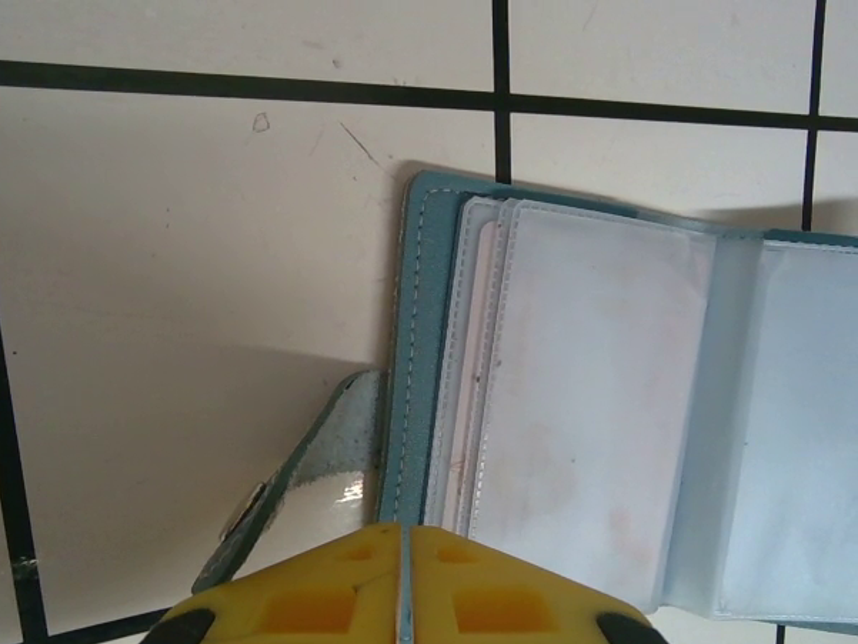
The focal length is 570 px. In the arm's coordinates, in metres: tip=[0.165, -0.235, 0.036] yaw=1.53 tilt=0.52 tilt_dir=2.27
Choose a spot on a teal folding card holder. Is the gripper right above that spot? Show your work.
Teal folding card holder: at (587, 414)
Going straight down, the gripper lands at: (352, 490)
Offset right in the image ≈ 0.056 m
Offset up in the image ≈ 0.013 m
Image right, in the arm's axes = (cos(yaw), sin(yaw)) = (cos(1.53), sin(1.53)) = (0.041, 0.999)
Image up, in the arm's axes = (-sin(yaw), cos(yaw)) = (-0.999, 0.041)
Move = offset right · image right + offset up · image up = 0.056 · (0.041, 0.999) + 0.013 · (-0.999, 0.041) = (-0.011, 0.056) m
Target = tip + move = (0.165, -0.235) + (-0.011, 0.056) = (0.154, -0.179) m
Distance to move = √((-0.011)² + 0.056²) = 0.057 m
Lined up (within 0.02 m)? 0.057 ≥ 0.02, so no
